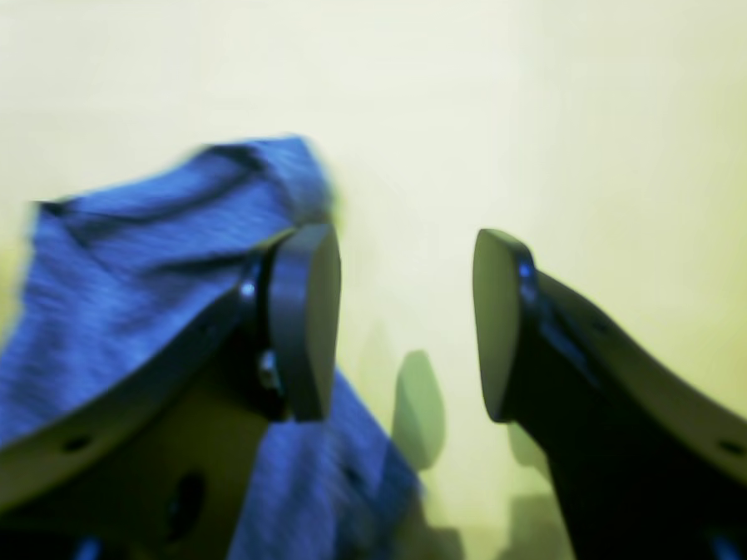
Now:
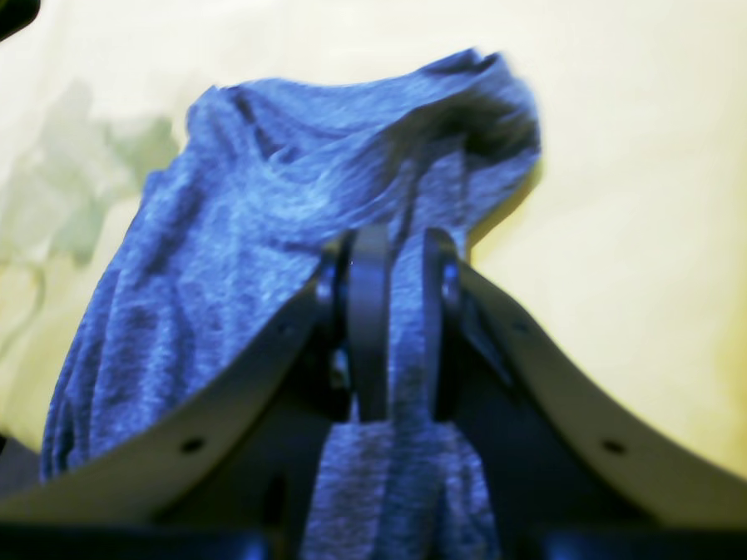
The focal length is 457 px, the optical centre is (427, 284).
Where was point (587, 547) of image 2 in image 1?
on the gripper
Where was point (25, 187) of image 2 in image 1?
out of view
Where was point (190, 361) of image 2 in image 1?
hidden
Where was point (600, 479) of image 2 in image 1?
on the gripper
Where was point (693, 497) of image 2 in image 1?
on the gripper
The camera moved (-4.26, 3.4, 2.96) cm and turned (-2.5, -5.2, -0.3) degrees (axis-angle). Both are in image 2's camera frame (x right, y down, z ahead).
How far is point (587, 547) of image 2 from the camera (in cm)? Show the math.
Same point in image 1: it moves with the camera, so can't triangulate
Depth by eye ≈ 3.9 cm
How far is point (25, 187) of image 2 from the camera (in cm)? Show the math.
Same point in image 1: out of view, so can't triangulate
Depth by eye ≈ 32.1 cm
